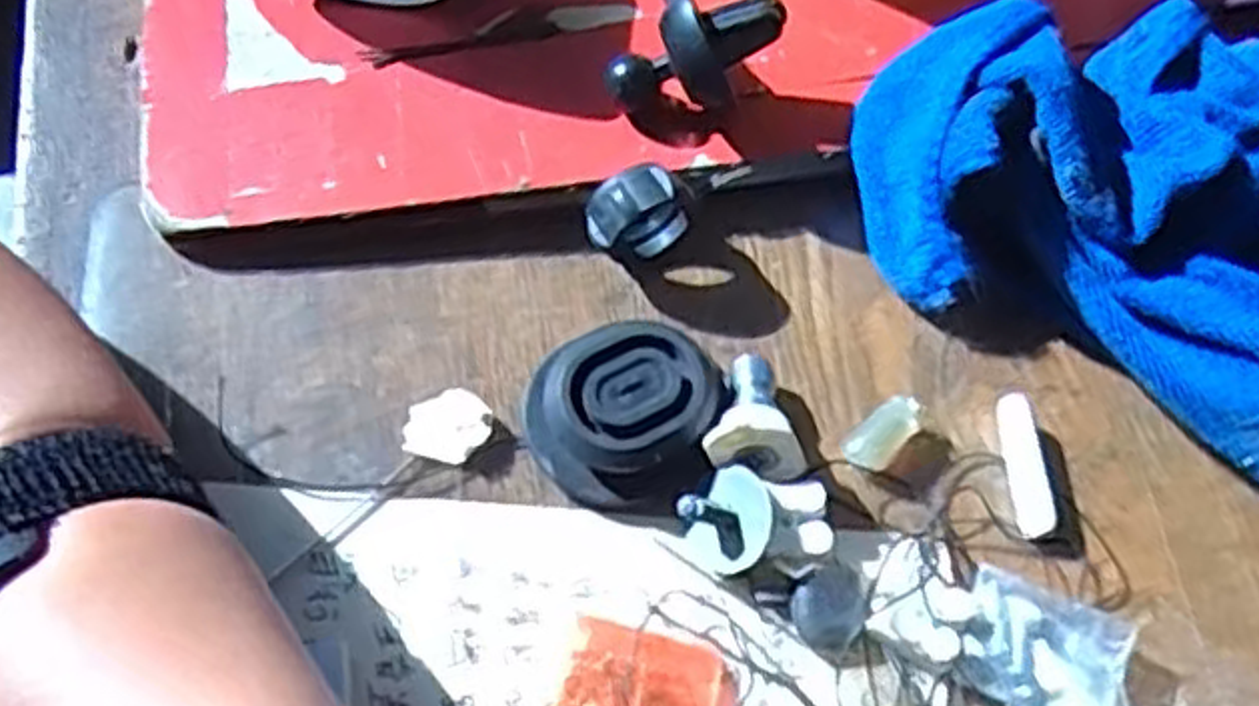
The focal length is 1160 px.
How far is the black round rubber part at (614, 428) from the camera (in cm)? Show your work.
Opposite edges: (522, 404), (727, 403)
Actual size: about 5.2 cm
Size in pixels = sqrt((727 - 522)^2 + (404 - 403)^2) = 205 px
Depth = focal length * actual size / size in pixels = 1160 * 5.2 / 205 = 29.4 cm
